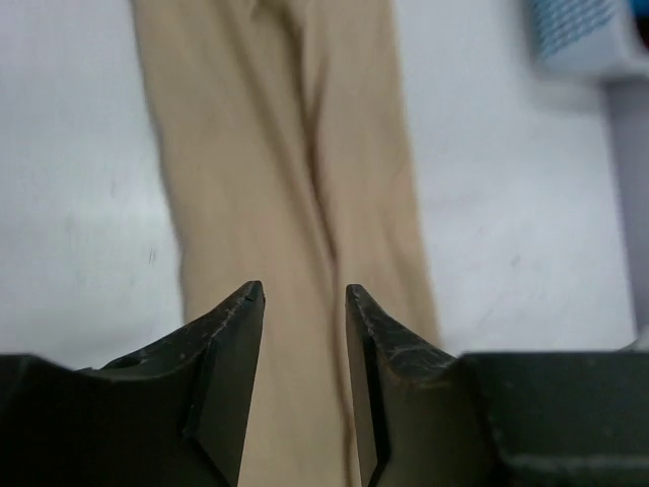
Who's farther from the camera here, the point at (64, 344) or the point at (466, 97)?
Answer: the point at (466, 97)
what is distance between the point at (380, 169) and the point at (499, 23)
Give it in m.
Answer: 0.248 m
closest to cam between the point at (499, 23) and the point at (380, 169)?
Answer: the point at (380, 169)
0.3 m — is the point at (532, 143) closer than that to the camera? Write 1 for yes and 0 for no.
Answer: 0
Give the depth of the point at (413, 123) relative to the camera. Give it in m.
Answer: 0.353 m
